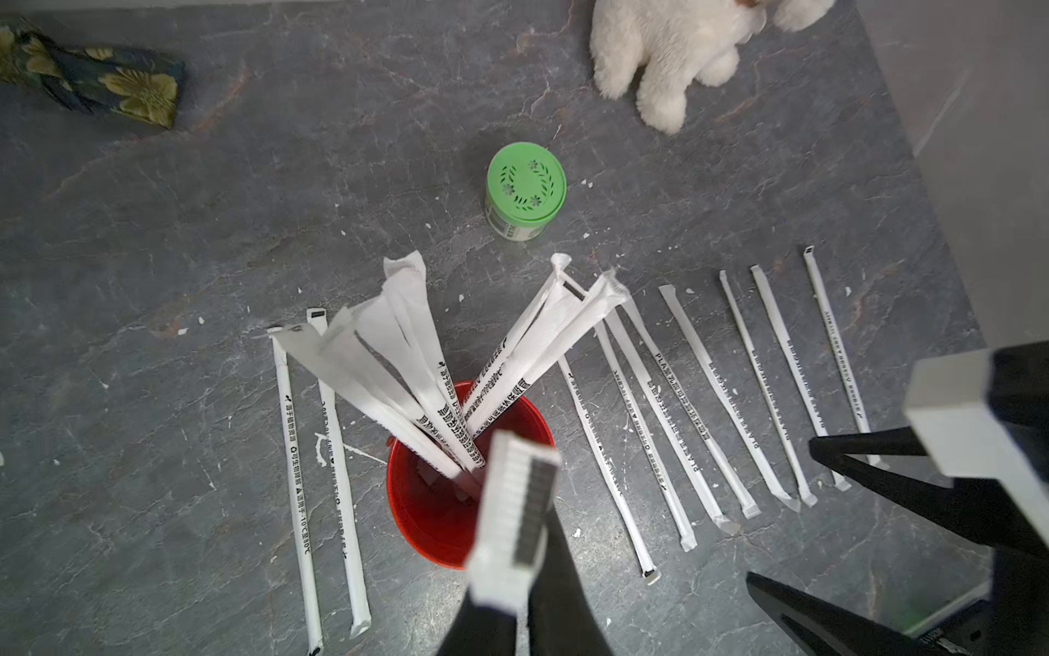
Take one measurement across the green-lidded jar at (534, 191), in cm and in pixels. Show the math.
Actual span ≈ 6.8 cm
Edges: (485, 190), (566, 193)
Span in pixels = sqrt((566 - 485)^2 + (193 - 190)^2) = 81 px
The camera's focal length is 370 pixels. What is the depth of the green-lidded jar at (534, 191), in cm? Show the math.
Depth = focal length * actual span / span in pixels = 370 * 6.8 / 81 = 31.1 cm
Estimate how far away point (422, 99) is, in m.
0.355
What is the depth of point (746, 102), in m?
0.439
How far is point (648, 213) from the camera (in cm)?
38.5
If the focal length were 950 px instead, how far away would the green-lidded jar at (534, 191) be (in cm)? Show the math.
Depth = focal length * actual span / span in pixels = 950 * 6.8 / 81 = 79.8 cm
